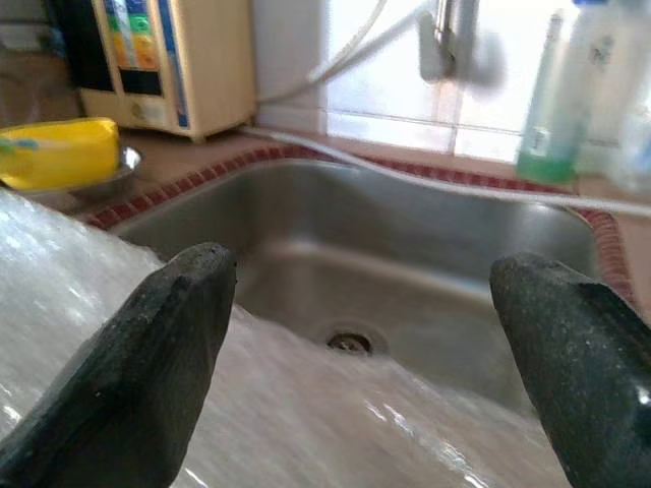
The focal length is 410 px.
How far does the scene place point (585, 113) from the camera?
0.42 metres

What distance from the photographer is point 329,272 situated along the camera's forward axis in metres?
0.58

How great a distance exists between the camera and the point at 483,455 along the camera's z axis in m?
0.14

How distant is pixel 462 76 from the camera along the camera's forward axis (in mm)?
511

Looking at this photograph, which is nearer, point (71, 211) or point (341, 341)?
point (71, 211)

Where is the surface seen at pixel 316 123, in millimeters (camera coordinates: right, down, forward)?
(-11, -176, 629)

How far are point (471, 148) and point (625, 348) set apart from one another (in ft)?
1.70

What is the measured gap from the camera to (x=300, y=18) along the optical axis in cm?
57.5

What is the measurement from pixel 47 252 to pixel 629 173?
1.672 feet

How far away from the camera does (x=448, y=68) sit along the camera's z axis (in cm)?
48.8

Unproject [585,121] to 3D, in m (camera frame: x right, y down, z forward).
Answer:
(0.275, -0.123, 0.430)

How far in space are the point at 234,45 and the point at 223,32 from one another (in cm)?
3.0

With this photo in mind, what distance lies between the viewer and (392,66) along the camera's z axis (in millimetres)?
546

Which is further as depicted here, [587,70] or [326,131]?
[326,131]

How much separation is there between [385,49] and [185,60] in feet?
0.83

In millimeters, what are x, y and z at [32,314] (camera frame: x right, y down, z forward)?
(-147, 38, 208)

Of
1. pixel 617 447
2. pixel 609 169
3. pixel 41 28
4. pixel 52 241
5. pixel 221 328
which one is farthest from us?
pixel 41 28

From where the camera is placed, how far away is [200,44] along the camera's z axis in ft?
1.66

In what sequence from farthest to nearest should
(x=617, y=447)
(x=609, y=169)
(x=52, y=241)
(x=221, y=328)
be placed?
(x=609, y=169)
(x=52, y=241)
(x=221, y=328)
(x=617, y=447)

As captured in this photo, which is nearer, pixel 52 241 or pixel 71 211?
pixel 52 241

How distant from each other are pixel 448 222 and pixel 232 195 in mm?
267

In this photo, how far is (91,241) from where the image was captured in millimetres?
251

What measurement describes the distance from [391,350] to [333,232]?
0.18m
